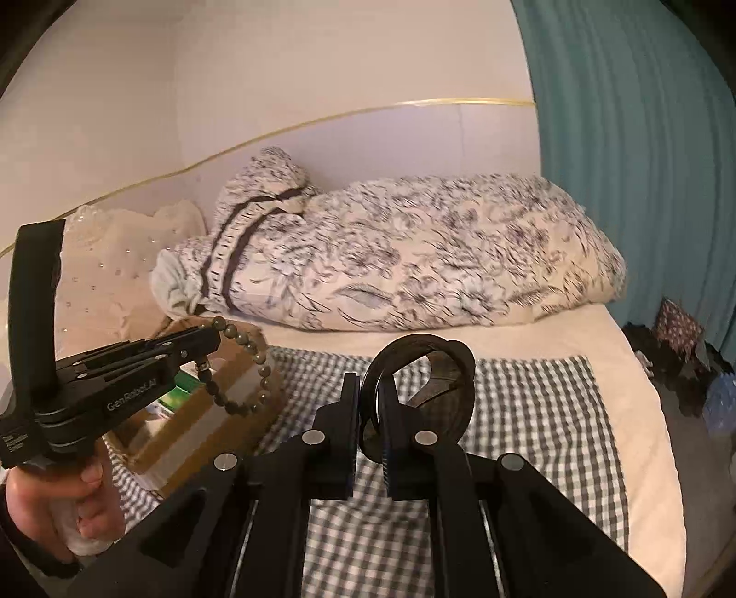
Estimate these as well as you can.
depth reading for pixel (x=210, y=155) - 140.3 cm.
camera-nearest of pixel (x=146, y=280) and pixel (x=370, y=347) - Pixel (x=370, y=347).
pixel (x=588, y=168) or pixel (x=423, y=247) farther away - Pixel (x=588, y=168).
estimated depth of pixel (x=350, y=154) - 117.1 cm.
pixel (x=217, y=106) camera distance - 121.4 cm.
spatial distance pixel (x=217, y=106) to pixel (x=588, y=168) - 200.9 cm.
